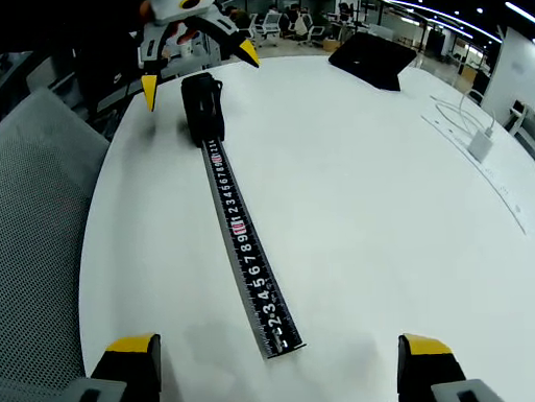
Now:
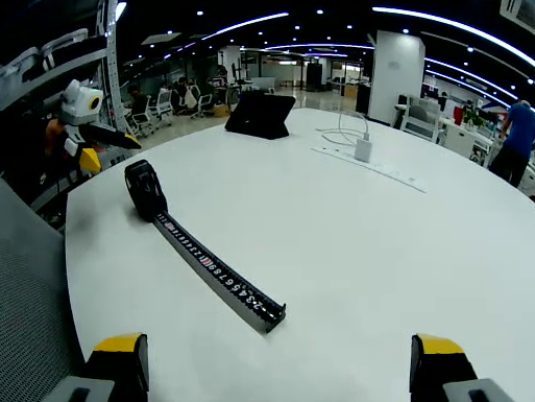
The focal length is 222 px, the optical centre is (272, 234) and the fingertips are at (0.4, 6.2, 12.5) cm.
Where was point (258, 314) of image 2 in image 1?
[267, 336]
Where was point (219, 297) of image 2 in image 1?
[236, 282]
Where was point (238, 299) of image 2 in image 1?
[253, 302]
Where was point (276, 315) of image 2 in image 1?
[288, 344]
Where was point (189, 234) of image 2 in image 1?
[234, 178]
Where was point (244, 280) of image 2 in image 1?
[272, 276]
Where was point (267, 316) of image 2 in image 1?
[277, 346]
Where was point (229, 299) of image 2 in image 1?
[244, 296]
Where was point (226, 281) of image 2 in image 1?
[251, 267]
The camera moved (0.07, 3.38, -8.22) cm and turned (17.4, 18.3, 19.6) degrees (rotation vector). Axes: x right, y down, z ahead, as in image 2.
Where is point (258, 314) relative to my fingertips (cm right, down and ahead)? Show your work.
Same point in image 1: (267, 336)
Lens distortion: small
With the camera's turn undone = (267, 336) rotated by (-17.4, -18.3, -19.6) degrees = (243, 448)
Parallax in y = 448 - 314 = 134 px
Pixels from centre = 448 - 234 = 214 px
Depth = (focal length * move down - pixels from centre * move ahead) / parallax = (222 * 3.38 - 214 * (-8.22)) / 134 = (750.36 - (-1759.08)) / 134 = 2509.44 / 134 = 18.7 cm
Right of the camera ≈ -1.3 cm
Down from the camera ≈ 7.1 cm
Offset = (right, down, depth) - fingertips = (-1.3, 7.1, 18.7) - (0.4, 6.2, 12.5) = (-1.7, 0.9, 6.2) cm
Between the fingers? no
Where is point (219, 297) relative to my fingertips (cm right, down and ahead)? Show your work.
Same point in image 1: (236, 282)
Lens distortion: small
With the camera's turn undone = (236, 282) rotated by (-17.4, -18.3, -19.6) degrees = (184, 396)
Parallax in y = 396 - 297 = 99 px
Pixels from centre = 396 - 234 = 162 px
Depth = (focal length * move down - pixels from centre * move ahead) / parallax = (222 * 3.38 - 162 * (-8.22)) / 99 = (750.36 - (-1331.64)) / 99 = 2082 / 99 = 21.0 cm
Right of the camera ≈ -5.3 cm
Down from the camera ≈ 6.2 cm
Offset = (right, down, depth) - fingertips = (-5.3, 6.2, 21.0) - (0.4, 6.2, 12.5) = (-5.7, 0.0, 8.5) cm
Between the fingers? no
